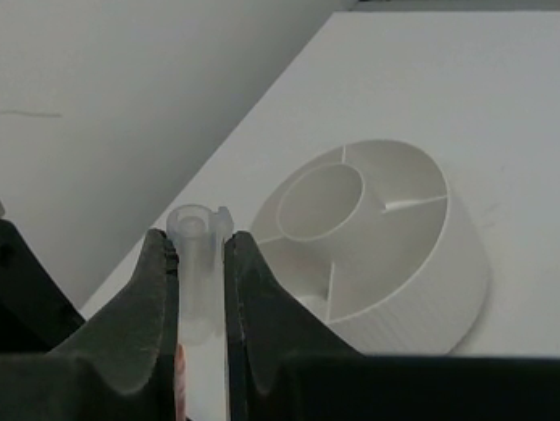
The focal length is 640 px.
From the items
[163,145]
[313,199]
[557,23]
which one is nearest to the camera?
[313,199]

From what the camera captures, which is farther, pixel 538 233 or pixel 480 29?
pixel 480 29

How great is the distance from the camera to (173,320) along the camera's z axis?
0.094 metres

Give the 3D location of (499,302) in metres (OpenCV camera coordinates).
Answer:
(0.140, 0.058, 0.432)

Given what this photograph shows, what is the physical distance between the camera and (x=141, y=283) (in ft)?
0.359

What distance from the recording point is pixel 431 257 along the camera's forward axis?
0.366 metres

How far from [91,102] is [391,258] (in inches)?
17.48

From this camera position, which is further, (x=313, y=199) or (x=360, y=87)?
(x=360, y=87)

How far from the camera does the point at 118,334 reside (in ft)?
0.284

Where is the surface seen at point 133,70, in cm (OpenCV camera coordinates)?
(-17.5, -16.7, 73.4)

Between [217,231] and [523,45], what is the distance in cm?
51.9

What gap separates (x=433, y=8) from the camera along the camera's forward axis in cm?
73.7

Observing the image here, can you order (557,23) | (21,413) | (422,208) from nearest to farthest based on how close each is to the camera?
(21,413) → (422,208) → (557,23)

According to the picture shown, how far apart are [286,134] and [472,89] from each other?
0.644ft

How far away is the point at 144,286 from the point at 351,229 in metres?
0.284

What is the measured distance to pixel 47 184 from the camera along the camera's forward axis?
70.7cm

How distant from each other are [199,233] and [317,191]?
29.7 cm

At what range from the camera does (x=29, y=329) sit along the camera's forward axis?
205 mm

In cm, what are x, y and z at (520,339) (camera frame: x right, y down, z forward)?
(14.5, 7.7, 41.0)

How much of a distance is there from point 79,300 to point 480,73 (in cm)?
52.3

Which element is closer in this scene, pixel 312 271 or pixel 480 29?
pixel 312 271

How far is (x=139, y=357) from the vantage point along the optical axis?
78 mm

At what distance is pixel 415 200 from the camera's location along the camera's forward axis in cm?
42.2
